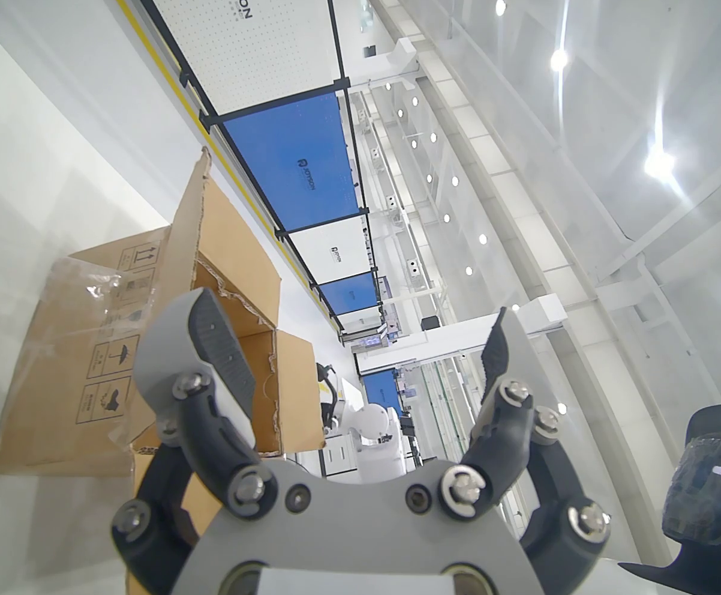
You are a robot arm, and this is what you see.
Query: Let me check the distance from pixel (544, 105) to pixel (585, 409). Report lengths in meters.
Result: About 5.03m
Query: Quick one: depth of pixel (264, 213) (meters)?
Result: About 3.07m
Query: Looking at this photo, would you say pixel (453, 389) is nearer to the camera than pixel (660, 392)?
Result: No
Query: What's the depth to pixel (372, 298) (meters)?
Result: About 5.23m
Query: Quick one: depth of pixel (566, 102) (meters)?
Result: About 4.08m
Query: i need the depth for pixel (544, 105)
Report lengths in meters.
Result: About 4.42m
Query: please estimate depth for pixel (585, 409)
Report lengths in meters.
Result: About 4.62m
